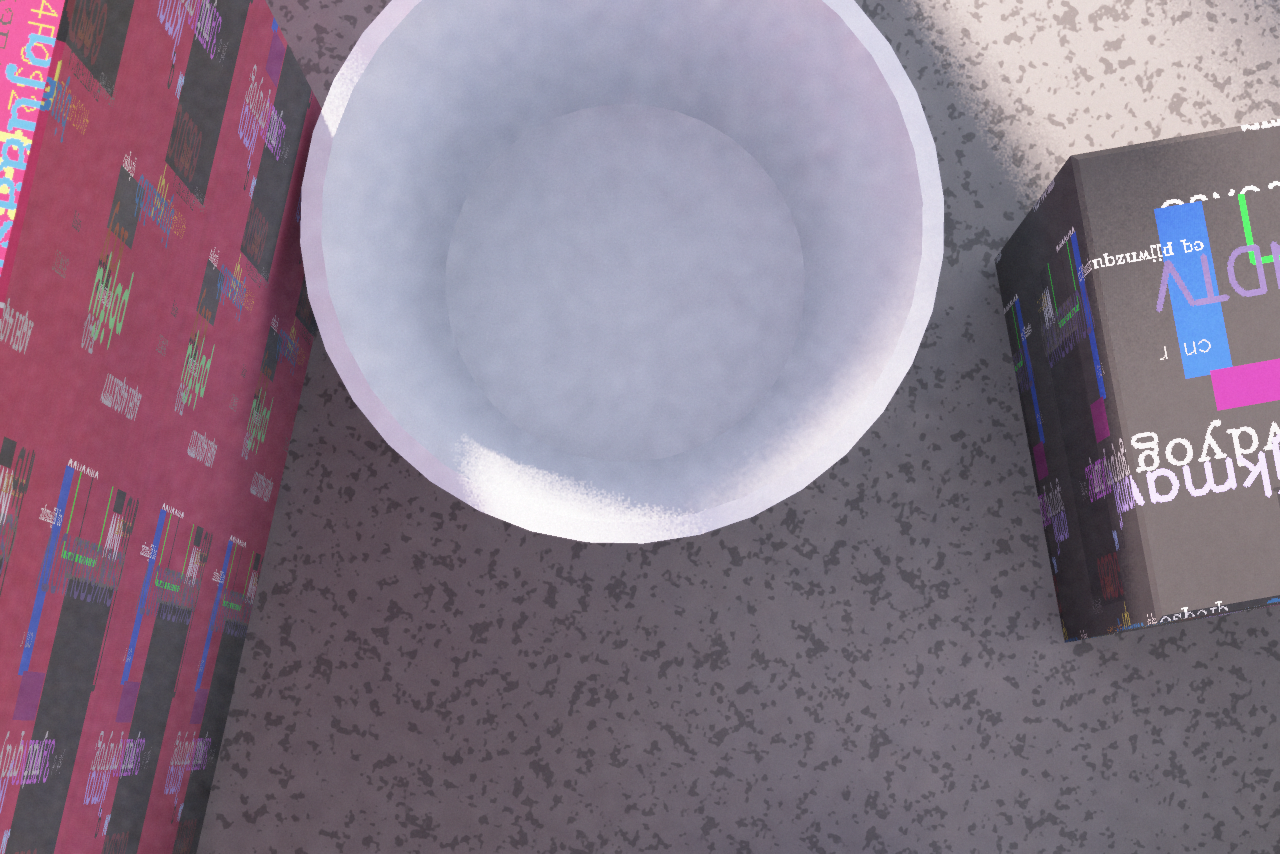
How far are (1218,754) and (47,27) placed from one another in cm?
32.9

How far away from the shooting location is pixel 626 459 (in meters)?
0.66

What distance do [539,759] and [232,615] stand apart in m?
0.06

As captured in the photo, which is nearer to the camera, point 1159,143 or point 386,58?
point 1159,143

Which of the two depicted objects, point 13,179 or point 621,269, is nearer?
point 13,179

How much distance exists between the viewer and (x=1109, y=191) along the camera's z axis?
21.48 inches

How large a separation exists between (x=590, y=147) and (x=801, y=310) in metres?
0.04

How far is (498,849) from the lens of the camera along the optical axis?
2.168ft

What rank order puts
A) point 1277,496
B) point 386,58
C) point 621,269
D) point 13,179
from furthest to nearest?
1. point 621,269
2. point 386,58
3. point 1277,496
4. point 13,179

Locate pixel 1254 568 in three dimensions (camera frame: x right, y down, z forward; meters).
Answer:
(0.080, 0.018, 0.542)

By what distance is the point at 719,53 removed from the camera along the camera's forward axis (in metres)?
0.63

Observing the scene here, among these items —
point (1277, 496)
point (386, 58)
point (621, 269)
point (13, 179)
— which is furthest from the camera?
point (621, 269)

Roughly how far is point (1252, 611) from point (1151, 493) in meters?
0.13

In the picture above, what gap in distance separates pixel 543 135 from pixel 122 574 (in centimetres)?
18.3

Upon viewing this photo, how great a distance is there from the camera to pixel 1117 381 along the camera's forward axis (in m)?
0.54

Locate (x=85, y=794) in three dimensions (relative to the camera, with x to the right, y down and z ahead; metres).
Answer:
(-0.068, 0.045, 0.511)

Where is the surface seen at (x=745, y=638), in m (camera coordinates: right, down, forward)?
(0.017, 0.034, 0.663)

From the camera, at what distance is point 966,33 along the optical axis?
0.67 metres

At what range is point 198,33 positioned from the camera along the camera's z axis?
18.27 inches

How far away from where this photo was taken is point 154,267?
1.542ft

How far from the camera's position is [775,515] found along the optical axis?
2.181 ft

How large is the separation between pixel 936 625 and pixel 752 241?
0.223ft
